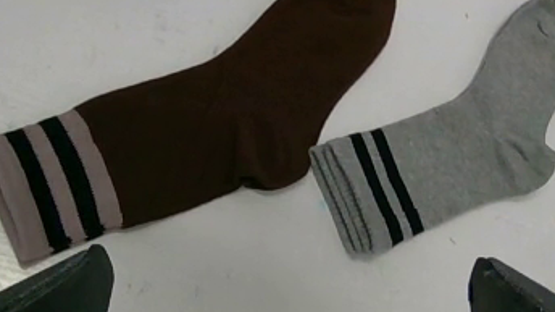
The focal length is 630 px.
In a top-bottom mirrored copy of this photo, which side shows the grey sock at (397, 180), right or left?
[A] right
[B] left
[A]
One person says the grey sock at (397, 180) is left of the dark striped cuff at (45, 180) in the camera view; another says right. Which word did the correct person use: right or left?
[A] right
[B] left
[A]
Would you agree or disagree that, from the camera's view, the dark striped cuff is not on the gripper's right?
[A] disagree
[B] agree
[B]
